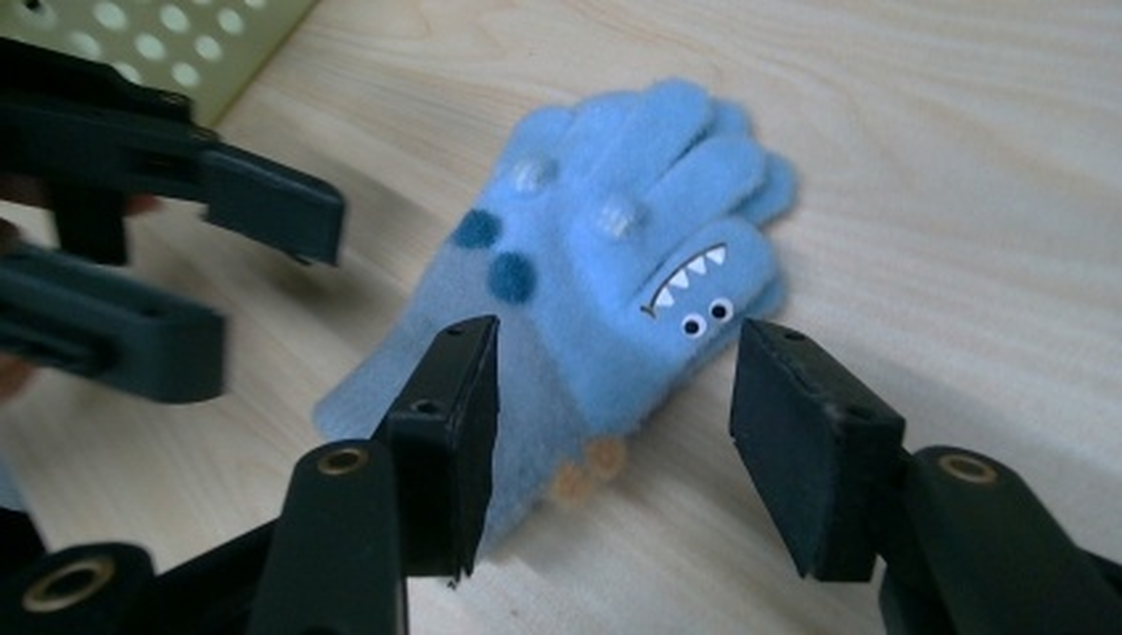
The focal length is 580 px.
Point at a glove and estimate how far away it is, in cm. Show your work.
Position in the image: (623, 265)
Edges: (461, 221), (683, 379)
Apparent span = sqrt((683 - 461)^2 + (379 - 221)^2) = 272 px
Actual span: about 7.0 cm
Distance from the camera = focal length * actual span / apparent span = 580 * 7.0 / 272 = 14.9 cm
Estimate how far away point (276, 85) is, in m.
0.257
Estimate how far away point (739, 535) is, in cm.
12.7
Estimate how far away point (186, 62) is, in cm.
24.0
